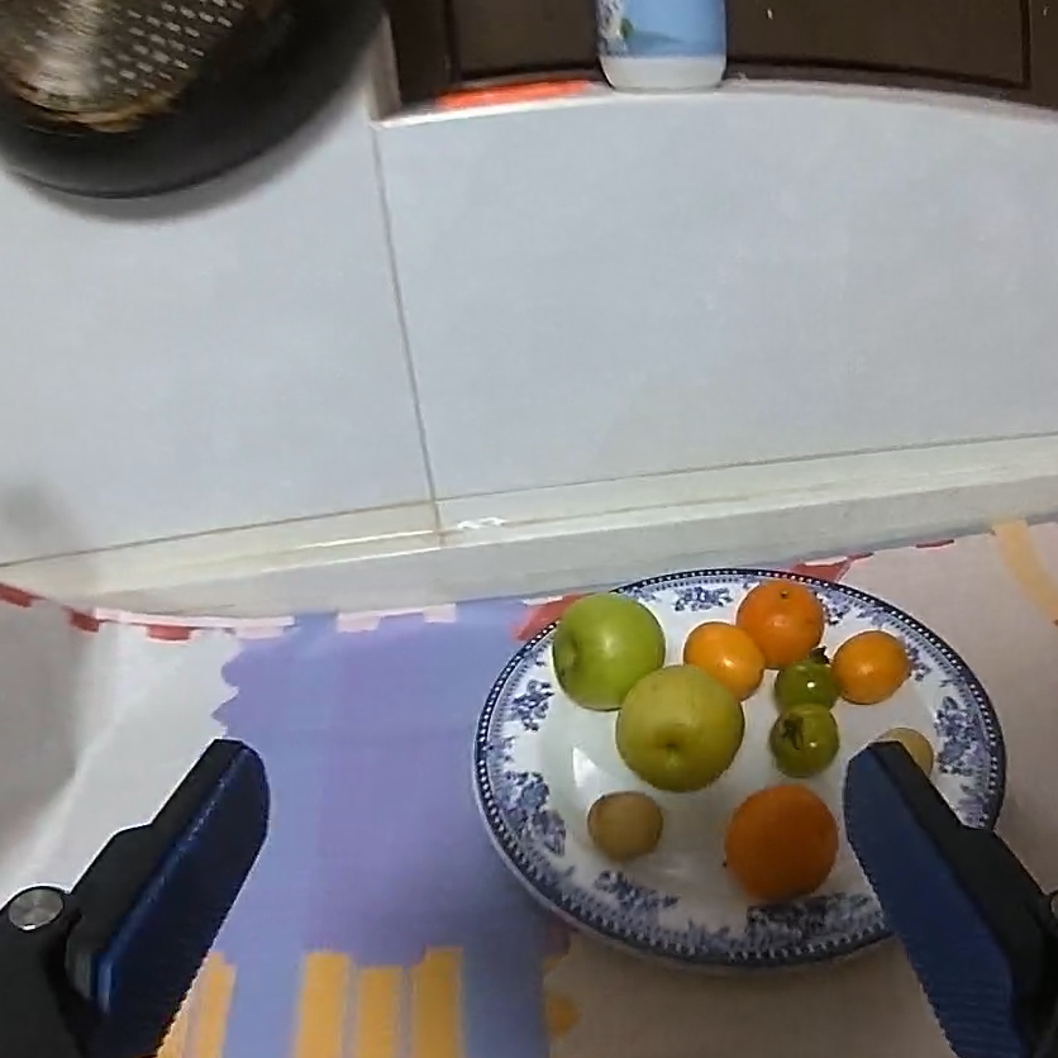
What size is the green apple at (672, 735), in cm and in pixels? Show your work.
Physical span ≈ 4.5 cm
Endpoints: (639, 775), (718, 682)
Apparent span = √((718 − 639)² + (775 − 682)²) = 122 px
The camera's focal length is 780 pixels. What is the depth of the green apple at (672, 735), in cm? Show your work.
Depth = focal length × physical span / apparent span = 780 × 4.5 / 122 = 28.8 cm
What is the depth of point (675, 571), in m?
0.401
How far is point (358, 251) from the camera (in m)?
0.316
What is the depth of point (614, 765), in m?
0.307
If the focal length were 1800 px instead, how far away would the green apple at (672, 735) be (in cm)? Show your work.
Depth = focal length × physical span / apparent span = 1800 × 4.5 / 122 = 66.4 cm
